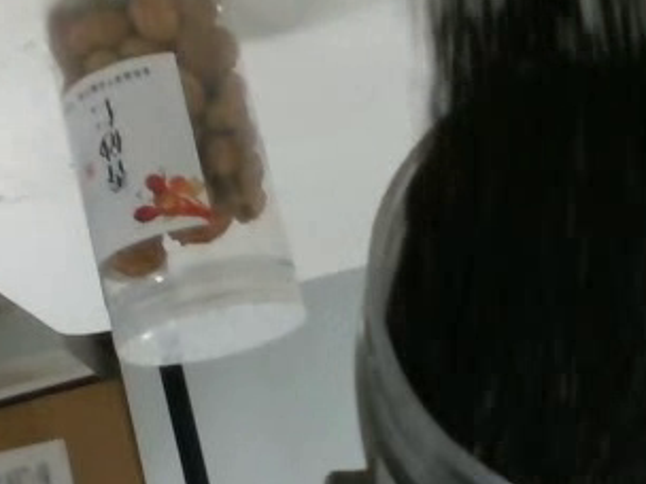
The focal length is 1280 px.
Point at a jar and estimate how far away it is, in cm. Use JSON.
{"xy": [185, 226], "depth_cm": 40.2}
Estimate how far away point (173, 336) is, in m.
0.410
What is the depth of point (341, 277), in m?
1.135
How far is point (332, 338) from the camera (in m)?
1.136
